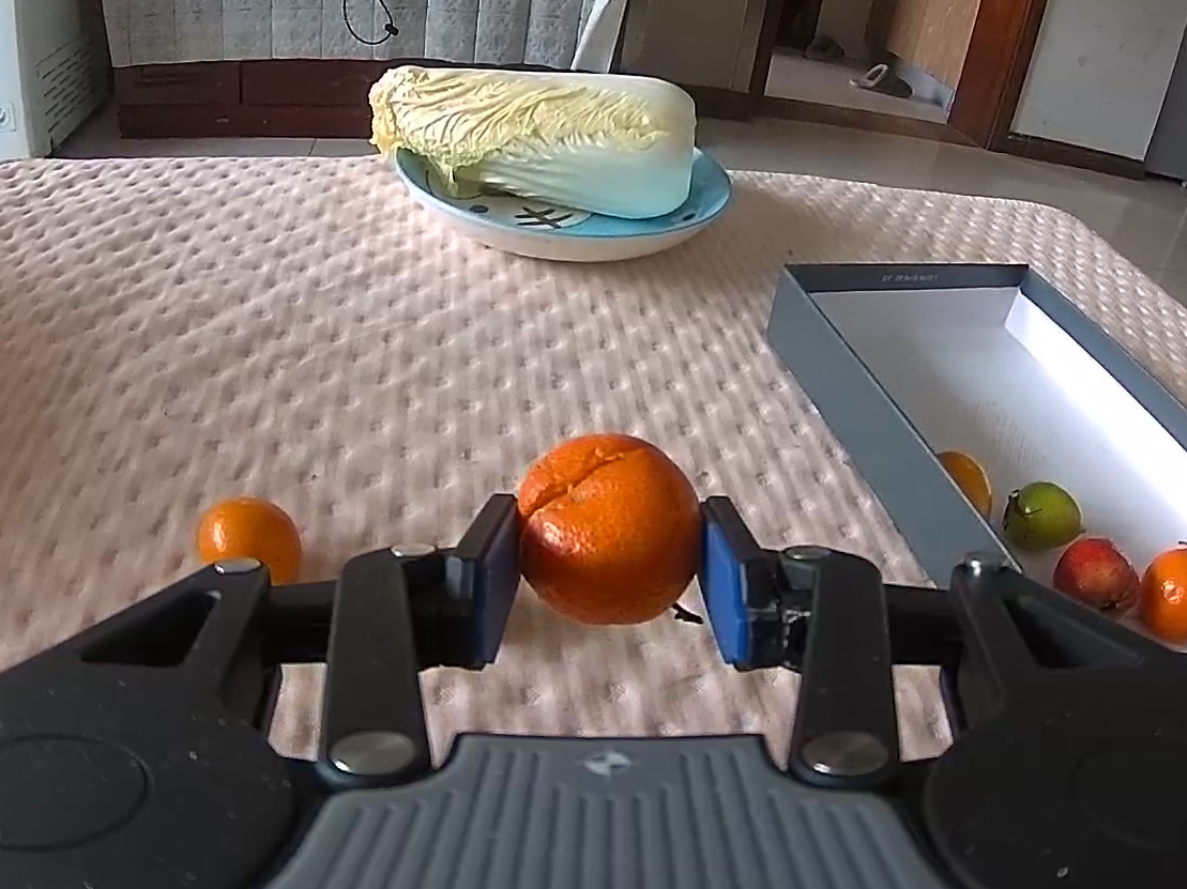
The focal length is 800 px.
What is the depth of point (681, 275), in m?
0.44
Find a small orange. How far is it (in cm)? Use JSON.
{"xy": [250, 538], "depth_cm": 21.8}
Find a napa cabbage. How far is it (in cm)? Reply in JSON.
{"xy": [539, 124], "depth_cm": 43.6}
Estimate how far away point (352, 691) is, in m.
0.07
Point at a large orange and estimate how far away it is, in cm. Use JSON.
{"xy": [611, 531], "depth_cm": 13.2}
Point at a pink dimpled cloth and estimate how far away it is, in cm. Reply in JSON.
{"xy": [186, 322], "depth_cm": 34.0}
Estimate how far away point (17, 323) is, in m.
0.31
